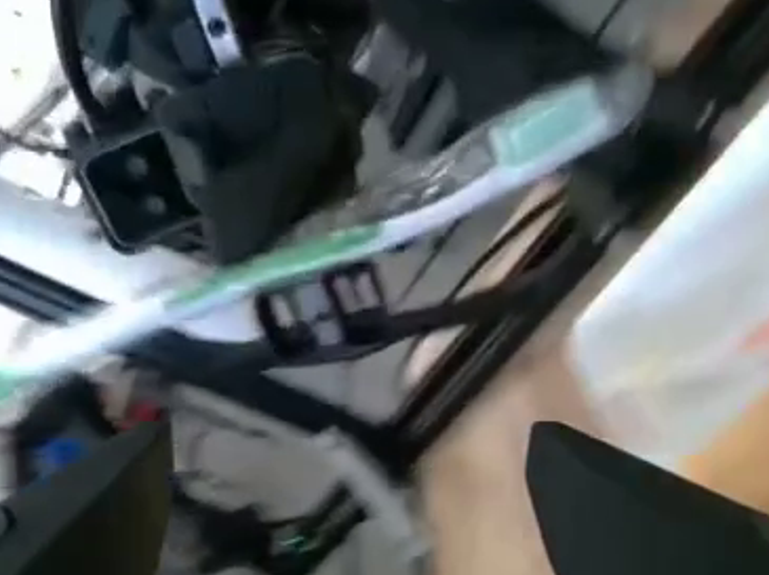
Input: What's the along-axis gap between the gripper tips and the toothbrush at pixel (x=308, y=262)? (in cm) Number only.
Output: 8
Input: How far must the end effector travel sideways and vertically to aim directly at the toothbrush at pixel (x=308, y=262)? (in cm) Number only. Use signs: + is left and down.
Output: (0, -1)
